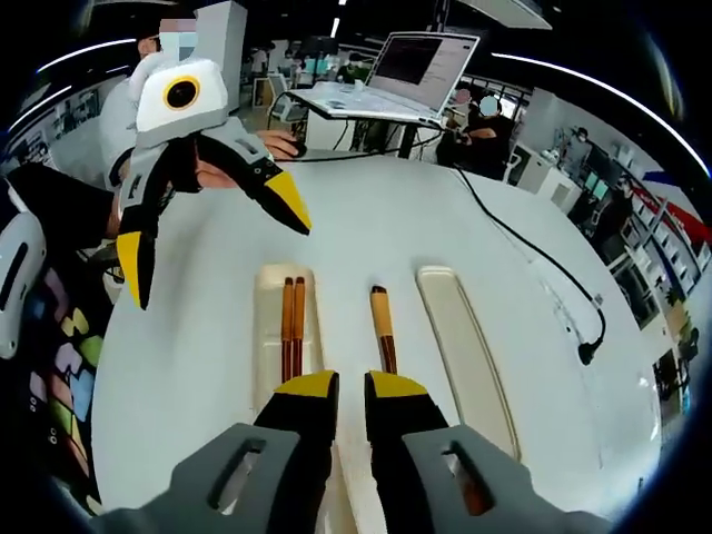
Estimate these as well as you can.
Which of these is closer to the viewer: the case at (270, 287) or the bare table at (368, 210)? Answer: the case
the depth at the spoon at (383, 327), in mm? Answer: 196mm
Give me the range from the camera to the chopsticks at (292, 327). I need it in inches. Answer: 7.2in
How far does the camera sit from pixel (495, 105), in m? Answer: 1.677m
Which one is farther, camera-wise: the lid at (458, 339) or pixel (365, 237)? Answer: pixel (365, 237)
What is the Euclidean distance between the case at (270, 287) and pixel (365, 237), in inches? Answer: 5.2in
